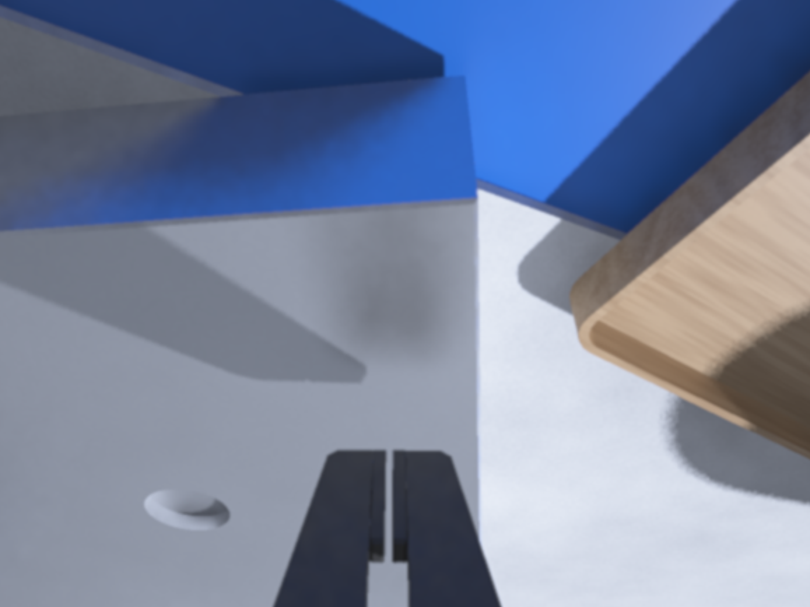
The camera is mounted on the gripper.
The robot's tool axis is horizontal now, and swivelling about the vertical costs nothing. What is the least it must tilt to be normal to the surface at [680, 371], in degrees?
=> 1°.
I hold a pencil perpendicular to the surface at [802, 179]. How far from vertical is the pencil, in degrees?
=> 0°.
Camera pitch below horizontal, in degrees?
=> 45°.
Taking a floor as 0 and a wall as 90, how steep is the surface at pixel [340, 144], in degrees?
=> 90°.
